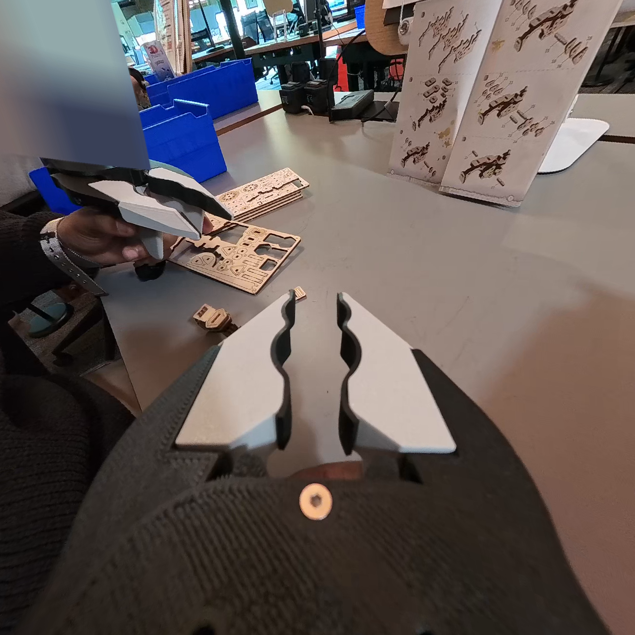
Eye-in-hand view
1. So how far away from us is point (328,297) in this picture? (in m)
0.249 meters
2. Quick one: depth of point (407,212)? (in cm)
31.4 centimeters
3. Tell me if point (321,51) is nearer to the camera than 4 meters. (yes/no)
Yes
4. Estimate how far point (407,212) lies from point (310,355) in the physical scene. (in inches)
8.5 inches
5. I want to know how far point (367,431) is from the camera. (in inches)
2.7 inches
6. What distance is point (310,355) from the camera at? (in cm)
21.2 centimeters
